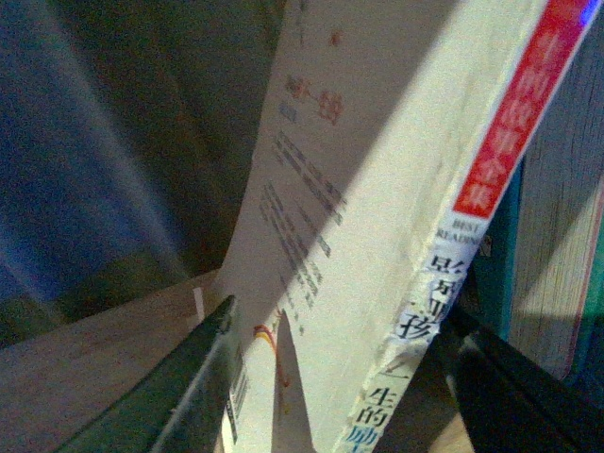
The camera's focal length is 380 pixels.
<question>Would the paperback at (377, 189) be more than 20 cm from the camera in this shot?</question>
<answer>No</answer>
<question>how far away is the spot at (358, 384) from the camera in this shot</question>
<answer>Roughly 8.5 cm</answer>
<question>the depth at the spot at (320, 378)?</question>
<answer>Roughly 10.1 cm</answer>
<question>What's the camera-distance offset of the spot at (185, 84) beyond the spot at (182, 356)?</question>
<answer>Roughly 29.9 cm</answer>
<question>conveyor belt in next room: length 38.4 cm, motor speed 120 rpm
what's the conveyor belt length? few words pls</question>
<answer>38.4 cm</answer>
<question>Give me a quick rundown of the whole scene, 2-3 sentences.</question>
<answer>A white book with Chinese text and a red section on its spine leans at an angle in the middle, between two dark, blurry gripper fingers at the bottom. On the right are the edges of more books, including a teal one. The left background is dark and out of focus, with a dull brownish surface below it.</answer>
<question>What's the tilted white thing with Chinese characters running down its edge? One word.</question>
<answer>Book</answer>
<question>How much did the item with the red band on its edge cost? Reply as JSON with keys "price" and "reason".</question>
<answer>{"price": null, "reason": "can't tell, no price is readable in the photo"}</answer>
